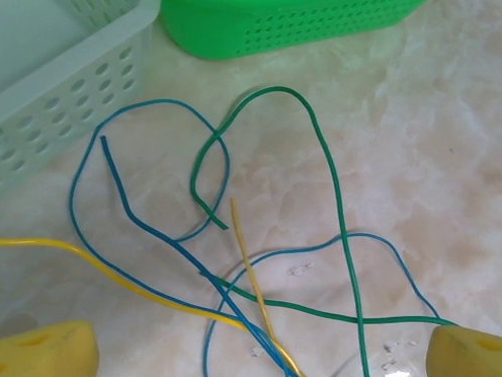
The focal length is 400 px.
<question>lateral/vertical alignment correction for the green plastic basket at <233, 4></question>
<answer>0.5in to the left, 2.8in up</answer>
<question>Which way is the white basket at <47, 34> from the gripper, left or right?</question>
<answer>left</answer>
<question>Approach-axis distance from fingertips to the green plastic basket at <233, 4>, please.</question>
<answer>5.0in</answer>
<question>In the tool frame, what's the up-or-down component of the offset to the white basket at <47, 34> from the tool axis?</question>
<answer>2.2in up</answer>
